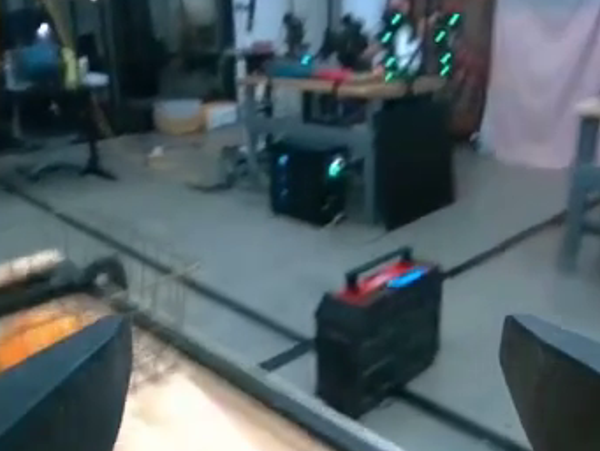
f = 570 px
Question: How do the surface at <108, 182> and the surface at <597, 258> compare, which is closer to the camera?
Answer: surface at <597, 258>

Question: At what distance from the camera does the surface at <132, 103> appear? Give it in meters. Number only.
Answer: 5.11

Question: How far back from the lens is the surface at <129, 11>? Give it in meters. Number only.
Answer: 4.88

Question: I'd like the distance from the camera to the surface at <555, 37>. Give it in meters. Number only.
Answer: 4.22

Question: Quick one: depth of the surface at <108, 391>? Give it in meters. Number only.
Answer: 0.09

